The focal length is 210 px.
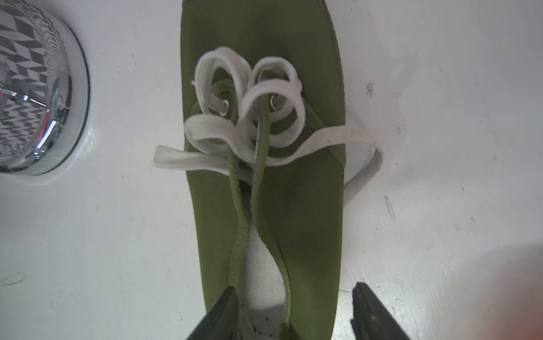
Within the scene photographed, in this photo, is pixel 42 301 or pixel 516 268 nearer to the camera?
pixel 516 268

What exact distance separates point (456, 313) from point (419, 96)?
13.9 cm

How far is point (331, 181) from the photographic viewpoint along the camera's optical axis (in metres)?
0.122

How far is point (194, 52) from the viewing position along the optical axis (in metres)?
0.137

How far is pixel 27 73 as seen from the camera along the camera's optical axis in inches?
7.21

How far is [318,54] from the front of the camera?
123 mm

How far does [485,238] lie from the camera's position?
5.32 inches

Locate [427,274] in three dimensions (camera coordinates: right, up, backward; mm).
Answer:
(108, -67, -142)

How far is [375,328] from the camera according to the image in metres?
0.066

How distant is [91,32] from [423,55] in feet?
0.923

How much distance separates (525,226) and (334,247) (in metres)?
0.126

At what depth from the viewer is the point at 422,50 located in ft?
0.470

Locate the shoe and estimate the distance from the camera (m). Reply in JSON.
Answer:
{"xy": [309, 207], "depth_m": 0.123}

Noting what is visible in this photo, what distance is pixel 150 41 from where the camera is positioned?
188mm

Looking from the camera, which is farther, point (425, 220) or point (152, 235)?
point (152, 235)

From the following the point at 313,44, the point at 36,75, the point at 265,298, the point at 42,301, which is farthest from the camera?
the point at 42,301

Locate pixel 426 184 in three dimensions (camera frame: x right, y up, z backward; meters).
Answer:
(0.106, -0.009, -0.143)

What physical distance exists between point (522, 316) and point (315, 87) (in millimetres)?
190
